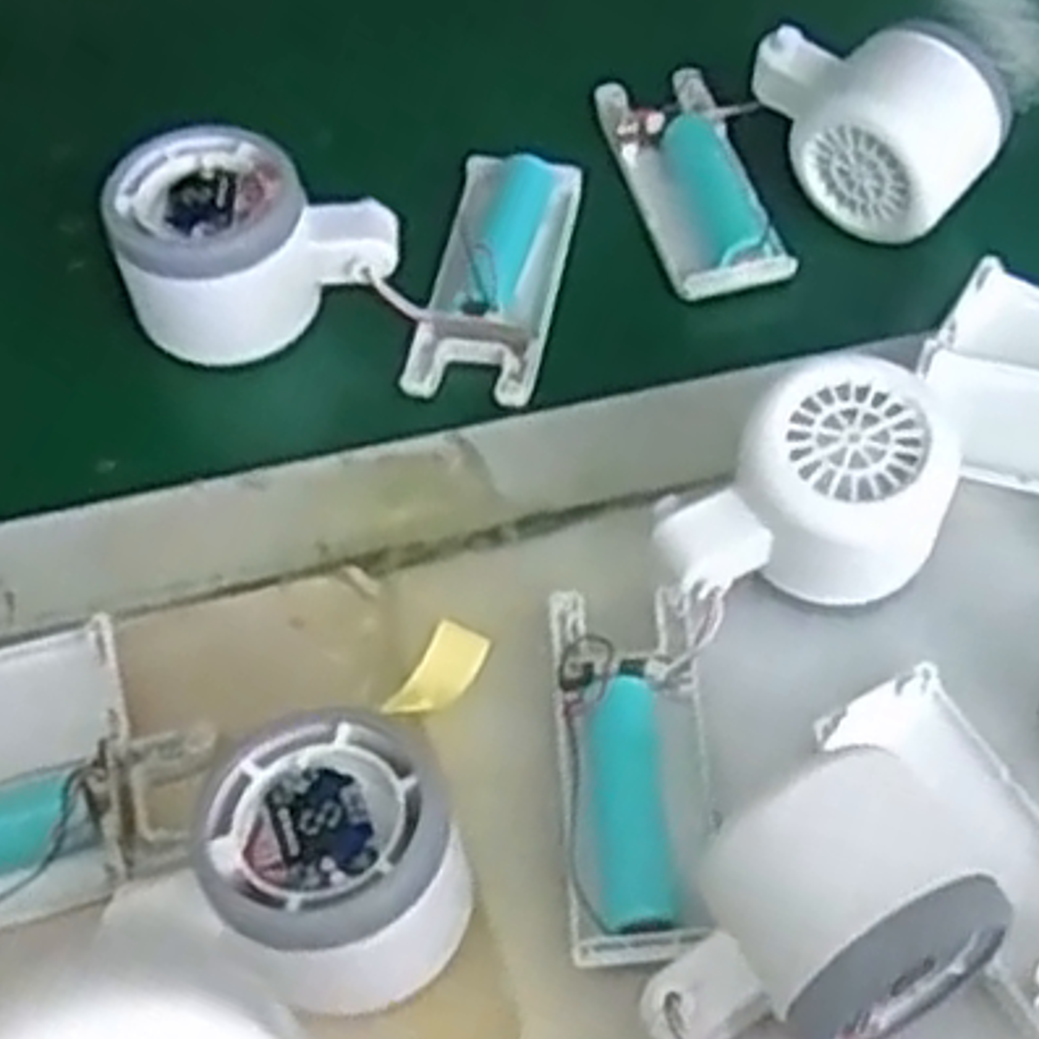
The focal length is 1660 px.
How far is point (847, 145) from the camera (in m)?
0.540
